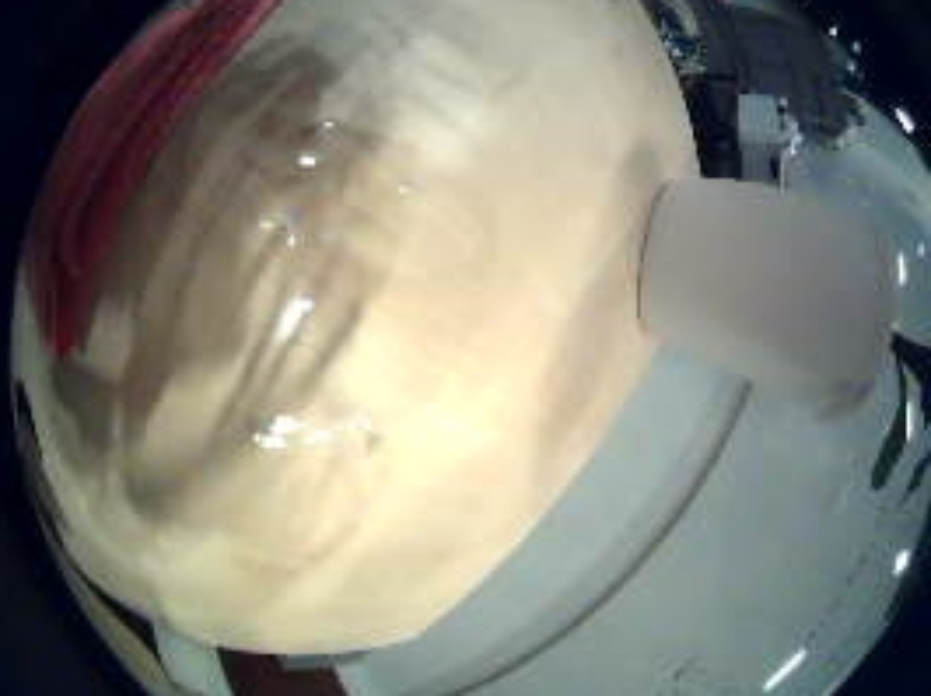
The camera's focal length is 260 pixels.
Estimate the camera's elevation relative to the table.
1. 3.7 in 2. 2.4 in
1.

